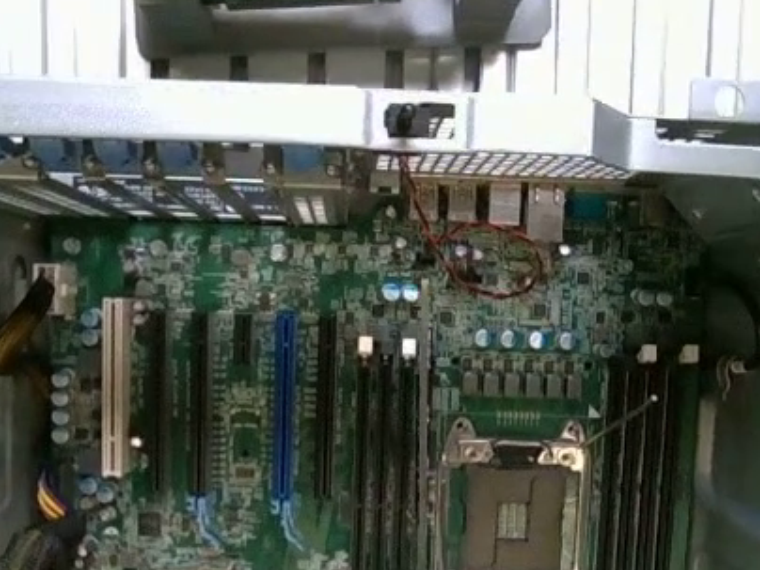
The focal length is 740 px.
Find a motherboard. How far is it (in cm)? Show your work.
Location: (300, 412)
Edge pixels: (52, 430), (693, 413)
Span in pixels = sqrt((693 - 52)**2 + (430 - 413)**2) = 641 px
True span ~ 31.7 cm
Depth = focal length * true span / span in pixels = 740 * 31.7 / 641 = 36.6 cm
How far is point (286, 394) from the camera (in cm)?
36.0
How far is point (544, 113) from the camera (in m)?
0.208
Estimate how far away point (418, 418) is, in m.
0.365
